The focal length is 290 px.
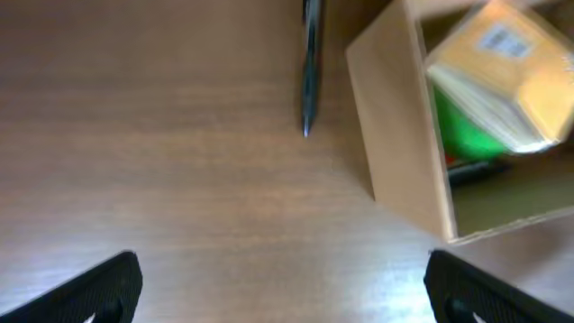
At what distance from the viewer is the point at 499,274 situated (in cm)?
27.8

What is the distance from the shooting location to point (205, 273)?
0.251 m

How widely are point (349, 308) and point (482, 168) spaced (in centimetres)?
17.2

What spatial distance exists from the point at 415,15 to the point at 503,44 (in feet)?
0.158

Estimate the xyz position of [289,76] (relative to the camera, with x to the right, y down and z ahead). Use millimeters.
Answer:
(2, -71, 243)

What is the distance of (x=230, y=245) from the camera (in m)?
0.251

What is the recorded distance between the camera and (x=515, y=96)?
15.4 centimetres

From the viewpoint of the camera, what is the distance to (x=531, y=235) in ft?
0.910

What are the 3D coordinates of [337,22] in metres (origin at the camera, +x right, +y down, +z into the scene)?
(0.042, -0.116, 0.243)

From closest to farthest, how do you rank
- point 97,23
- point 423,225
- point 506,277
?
1. point 423,225
2. point 97,23
3. point 506,277

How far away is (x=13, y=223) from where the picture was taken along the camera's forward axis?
23.3cm

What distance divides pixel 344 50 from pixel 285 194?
13.1cm

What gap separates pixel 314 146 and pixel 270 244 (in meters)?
0.093

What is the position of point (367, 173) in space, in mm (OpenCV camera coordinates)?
(70, 11, 257)

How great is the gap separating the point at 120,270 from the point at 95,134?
0.190 m

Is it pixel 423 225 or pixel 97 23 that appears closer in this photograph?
pixel 423 225

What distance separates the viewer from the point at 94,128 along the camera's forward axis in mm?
232

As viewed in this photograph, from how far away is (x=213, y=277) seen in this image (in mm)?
252

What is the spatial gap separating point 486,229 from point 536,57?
0.096 meters

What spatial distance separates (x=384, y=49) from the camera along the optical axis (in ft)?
0.599

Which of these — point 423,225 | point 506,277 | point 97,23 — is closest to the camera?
point 423,225

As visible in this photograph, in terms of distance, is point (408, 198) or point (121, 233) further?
point (121, 233)
